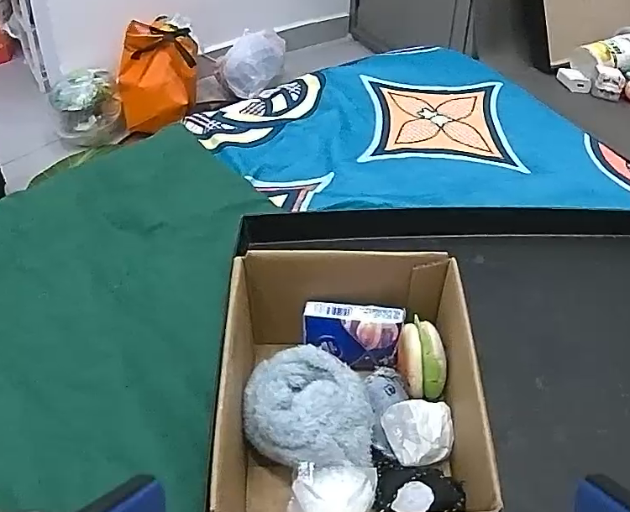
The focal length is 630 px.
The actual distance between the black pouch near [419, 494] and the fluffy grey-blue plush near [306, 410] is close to 3.6 inches.
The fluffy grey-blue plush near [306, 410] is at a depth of 14.9 inches.
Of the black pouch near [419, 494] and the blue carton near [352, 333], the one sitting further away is the blue carton.
